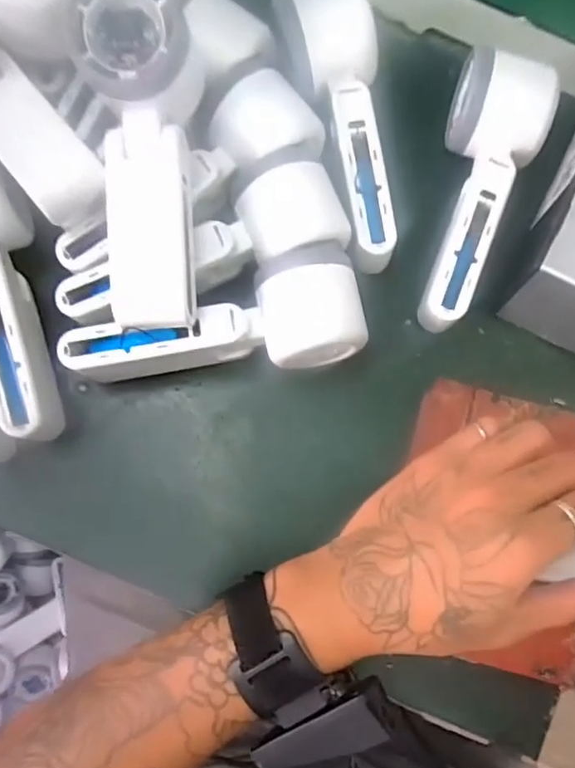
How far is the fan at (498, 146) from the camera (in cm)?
34.5
